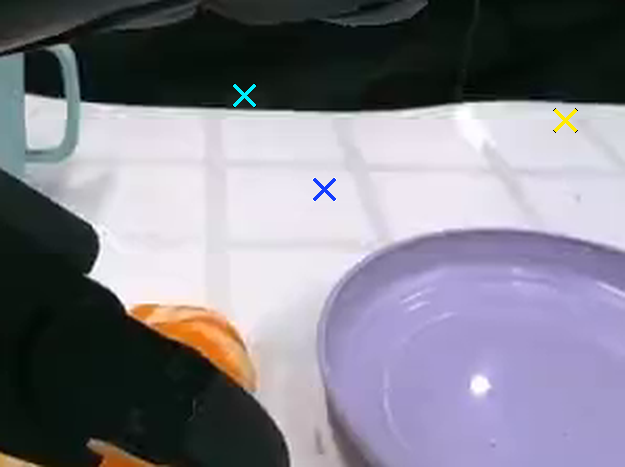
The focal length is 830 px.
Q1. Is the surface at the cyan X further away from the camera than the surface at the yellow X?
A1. yes

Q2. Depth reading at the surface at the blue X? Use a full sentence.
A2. The camera sees the surface at the blue X at a depth of 19.3 inches.

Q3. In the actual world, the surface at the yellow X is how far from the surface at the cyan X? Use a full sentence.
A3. Measured in 3D, the distance from the surface at the yellow X to the surface at the cyan X is 10.6 inches.

